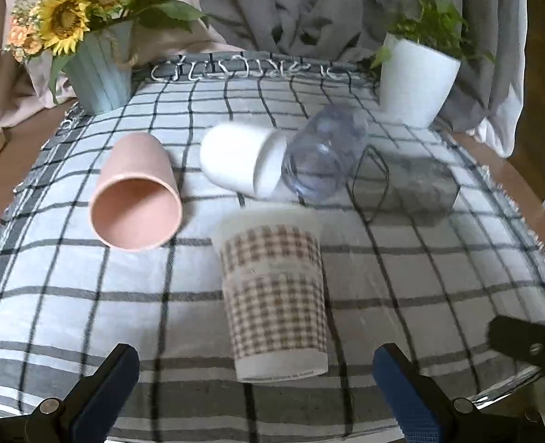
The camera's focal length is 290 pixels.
If I'm looking through this camera, how far away is the white cup at <243, 163>? Roughly is fine. Say it as you would aloud. twenty-three centimetres
Find the distance between the white plant pot at <418, 79> and the camera. Roughly is fine. Say it as you would aloud. thirty-nine centimetres
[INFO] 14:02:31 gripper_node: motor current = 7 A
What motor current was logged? The logged motor current was 7 A.
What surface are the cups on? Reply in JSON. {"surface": "checked tablecloth"}
Compute the depth of the sunflower pot at <104, 65> in camera coordinates. Roughly is fine. Say it as you would aloud. thirty-five centimetres
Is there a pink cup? Yes, there is a pink cup.
The checked cloth at <73, 303> is how far from the camera? Roughly is fine. Say it as you would aloud. eighteen centimetres
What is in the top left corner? flowers in a vase
